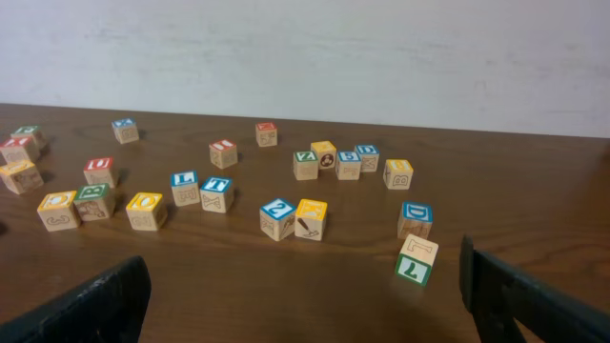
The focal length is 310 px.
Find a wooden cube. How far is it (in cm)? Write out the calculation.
Position in the image: (417, 252)
Edge pixels: (409, 279), (424, 239)
Size in the image = sqrt((424 - 409)**2 + (279 - 239)**2) = 43 px
Actual size ~ 4.1 cm
Distance from the camera = focal length * actual size / size in the image = 310 * 4.1 / 43 = 29.6 cm
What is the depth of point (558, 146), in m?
0.557
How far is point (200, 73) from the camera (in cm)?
58.2
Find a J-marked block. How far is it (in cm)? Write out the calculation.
Position in the image: (147, 210)
Edge pixels: (146, 192), (146, 230)
Size in the image = 230 - 192 = 38 px
Actual size ~ 4.1 cm
Distance from the camera = focal length * actual size / size in the image = 310 * 4.1 / 38 = 33.4 cm
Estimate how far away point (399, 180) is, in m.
0.418
